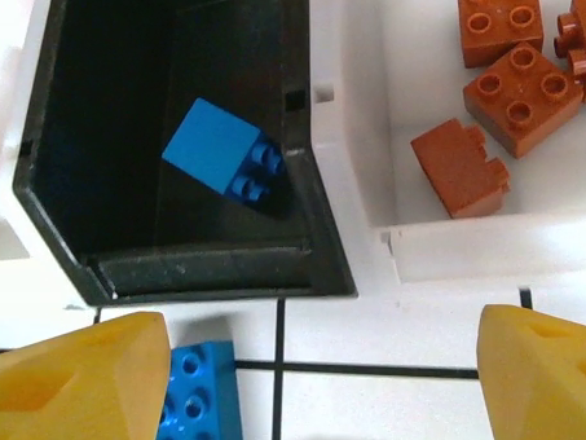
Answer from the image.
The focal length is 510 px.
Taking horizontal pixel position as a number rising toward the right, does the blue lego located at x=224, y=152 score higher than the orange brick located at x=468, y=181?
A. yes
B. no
B
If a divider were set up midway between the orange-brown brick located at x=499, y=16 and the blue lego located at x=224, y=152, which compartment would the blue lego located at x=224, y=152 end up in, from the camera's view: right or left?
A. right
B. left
B
